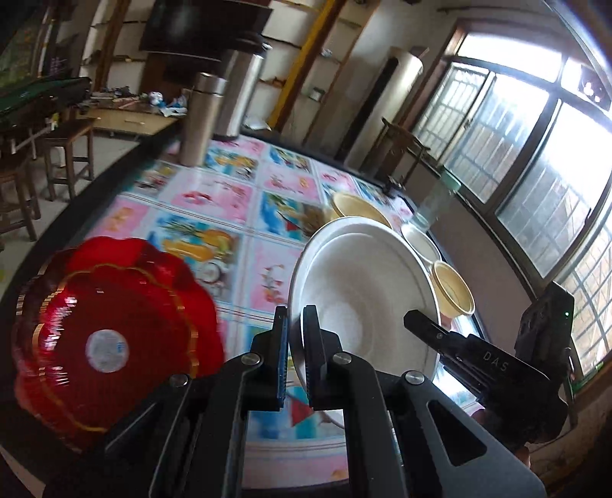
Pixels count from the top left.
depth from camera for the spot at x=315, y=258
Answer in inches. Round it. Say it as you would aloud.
six inches

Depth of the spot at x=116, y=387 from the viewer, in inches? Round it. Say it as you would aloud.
five inches

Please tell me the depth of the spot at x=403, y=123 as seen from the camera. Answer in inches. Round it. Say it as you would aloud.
seventy-four inches

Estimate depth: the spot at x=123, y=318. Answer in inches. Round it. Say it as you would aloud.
seven inches

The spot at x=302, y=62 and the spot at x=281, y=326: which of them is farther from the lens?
the spot at x=302, y=62

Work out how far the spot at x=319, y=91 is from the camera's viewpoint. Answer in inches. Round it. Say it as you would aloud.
seventy-five inches

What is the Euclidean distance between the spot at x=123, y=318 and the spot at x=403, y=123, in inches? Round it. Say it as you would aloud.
ninety-seven inches

